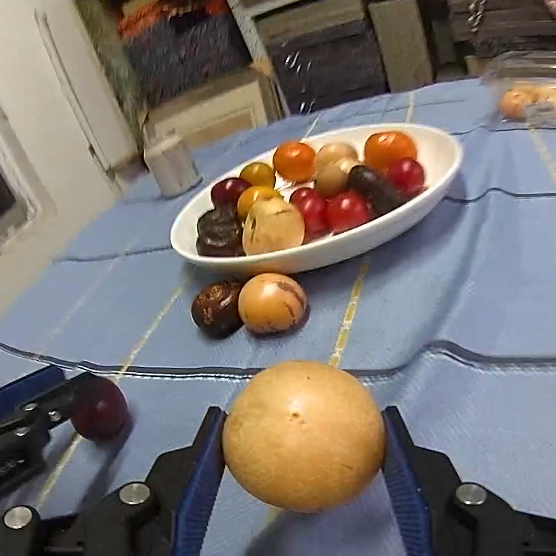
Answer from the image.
If the large tan round fruit located at <301, 429> and the yellow-orange round fruit located at <294, 157> swapped places, would the large tan round fruit located at <301, 429> end up farther from the camera than it is now?
A) no
B) yes
B

Trimming the image from the bottom edge upward, which of the large tan round fruit located at <301, 429> or the yellow-orange round fruit located at <294, 157> stays visible longer?
A) the yellow-orange round fruit
B) the large tan round fruit
A

If the camera's far clipping plane were pulled steadily inward, which of the large tan round fruit located at <301, 429> or the yellow-orange round fruit located at <294, 157> would get clipped first?
A) the large tan round fruit
B) the yellow-orange round fruit
B

To keep a napkin apart from the white plate located at <439, 151>, which side of the photo, left or right, should it be placed on?
A) left
B) right
A

